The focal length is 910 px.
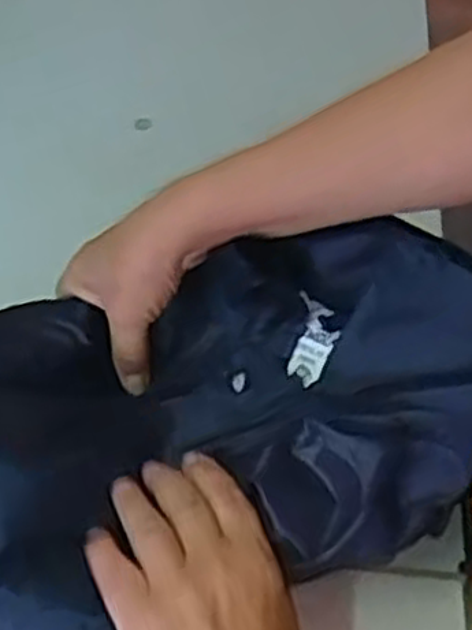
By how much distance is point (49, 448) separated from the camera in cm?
47.4

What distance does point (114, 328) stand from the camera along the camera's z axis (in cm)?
51.7

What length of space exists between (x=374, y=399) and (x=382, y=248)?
0.08 metres

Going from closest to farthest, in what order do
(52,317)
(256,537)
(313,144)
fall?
(256,537)
(313,144)
(52,317)

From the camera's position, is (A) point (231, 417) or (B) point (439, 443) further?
(A) point (231, 417)

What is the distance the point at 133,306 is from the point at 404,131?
176 mm

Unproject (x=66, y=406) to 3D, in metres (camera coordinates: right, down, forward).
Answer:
(-0.092, 0.048, 0.501)

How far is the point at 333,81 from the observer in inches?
42.68

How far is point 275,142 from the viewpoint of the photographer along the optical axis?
47.9 centimetres

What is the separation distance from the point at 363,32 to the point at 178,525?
2.645ft

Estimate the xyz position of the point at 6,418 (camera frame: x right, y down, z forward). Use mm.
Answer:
(-120, 53, 481)

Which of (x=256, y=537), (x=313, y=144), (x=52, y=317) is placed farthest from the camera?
(x=52, y=317)

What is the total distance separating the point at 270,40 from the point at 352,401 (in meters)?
0.65

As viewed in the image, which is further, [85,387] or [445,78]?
[85,387]

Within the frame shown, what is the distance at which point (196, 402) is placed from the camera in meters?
0.50

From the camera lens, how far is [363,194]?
1.550ft

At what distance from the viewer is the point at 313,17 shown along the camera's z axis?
103.4 centimetres

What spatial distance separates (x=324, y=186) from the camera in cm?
47.2

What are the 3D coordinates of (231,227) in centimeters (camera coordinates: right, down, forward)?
(-0.2, -4.8, 48.7)

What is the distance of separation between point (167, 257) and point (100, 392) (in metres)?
0.09

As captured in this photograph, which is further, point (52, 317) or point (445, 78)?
point (52, 317)

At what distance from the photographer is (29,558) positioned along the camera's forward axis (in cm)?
42.2

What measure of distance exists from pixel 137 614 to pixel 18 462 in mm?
102
